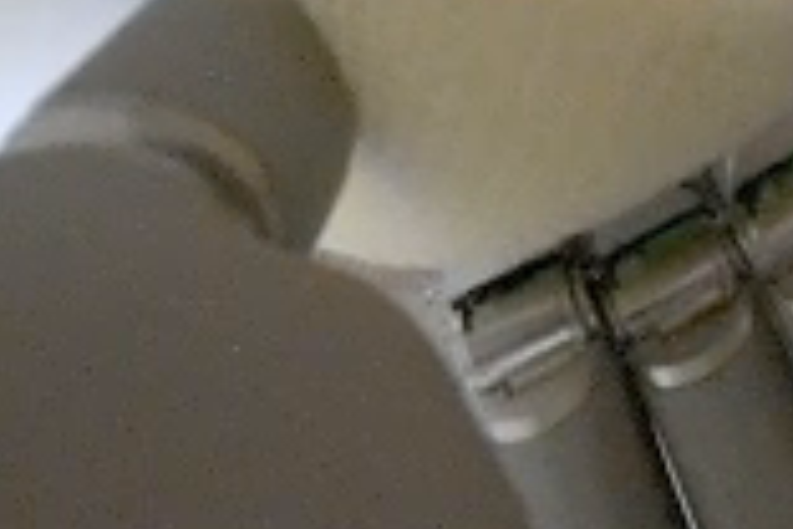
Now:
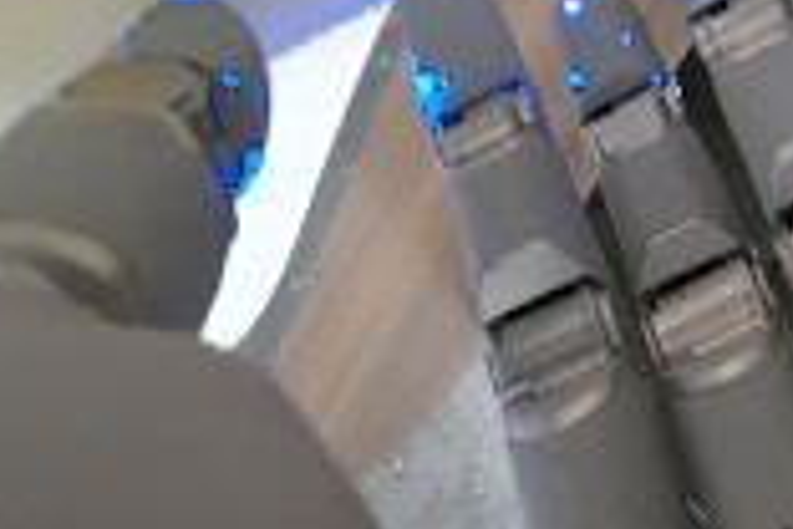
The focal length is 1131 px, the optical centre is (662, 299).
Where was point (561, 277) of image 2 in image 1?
moved
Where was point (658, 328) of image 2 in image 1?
moved
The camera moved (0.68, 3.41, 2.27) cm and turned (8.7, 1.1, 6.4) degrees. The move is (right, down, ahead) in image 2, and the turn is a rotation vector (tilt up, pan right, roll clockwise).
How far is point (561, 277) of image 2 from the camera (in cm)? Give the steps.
Same point in image 1: it moved, so can't triangulate
Depth ~ 12.9 cm
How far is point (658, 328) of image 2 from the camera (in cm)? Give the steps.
Same point in image 1: it moved, so can't triangulate
Depth ~ 12.4 cm
